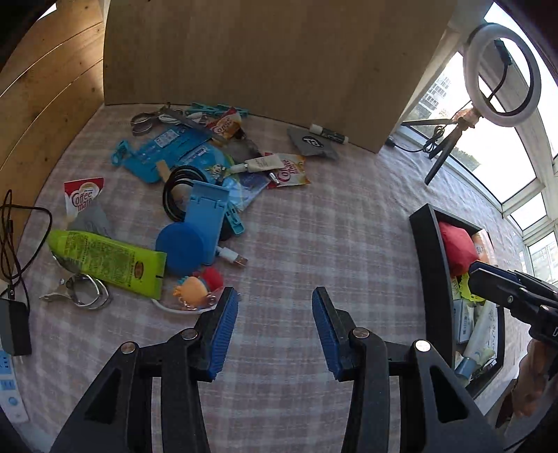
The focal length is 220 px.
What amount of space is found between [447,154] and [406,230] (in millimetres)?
237

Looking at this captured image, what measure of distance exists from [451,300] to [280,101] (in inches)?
15.14

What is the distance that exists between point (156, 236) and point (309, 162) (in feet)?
0.743

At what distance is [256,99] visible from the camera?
29.1 centimetres

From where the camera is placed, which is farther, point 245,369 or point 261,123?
point 261,123

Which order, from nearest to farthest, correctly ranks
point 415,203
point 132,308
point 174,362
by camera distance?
point 174,362, point 132,308, point 415,203

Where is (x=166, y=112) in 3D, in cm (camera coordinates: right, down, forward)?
(-16.7, -18.8, 26.0)

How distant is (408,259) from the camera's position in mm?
275

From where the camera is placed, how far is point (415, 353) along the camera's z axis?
0.208ft

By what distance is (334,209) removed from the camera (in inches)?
10.77

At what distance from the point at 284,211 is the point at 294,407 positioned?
21.7cm

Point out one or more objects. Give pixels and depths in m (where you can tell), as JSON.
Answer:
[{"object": "metal clip", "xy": [80, 289]}, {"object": "blue phone stand", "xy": [204, 223], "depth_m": 0.192}, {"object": "checked counter", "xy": [349, 227], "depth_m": 0.267}, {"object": "coiled black cable", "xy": [174, 195]}, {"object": "wooden board", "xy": [262, 52], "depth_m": 0.229}, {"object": "green tube", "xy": [105, 260], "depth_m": 0.158}]

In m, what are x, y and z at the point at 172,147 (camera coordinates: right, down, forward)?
(-0.137, -0.117, 0.246)

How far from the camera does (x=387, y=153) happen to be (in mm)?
378

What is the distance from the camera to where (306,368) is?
183 mm

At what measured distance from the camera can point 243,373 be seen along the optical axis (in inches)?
6.59

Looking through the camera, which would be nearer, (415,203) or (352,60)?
(352,60)

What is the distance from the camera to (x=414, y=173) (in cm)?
38.4
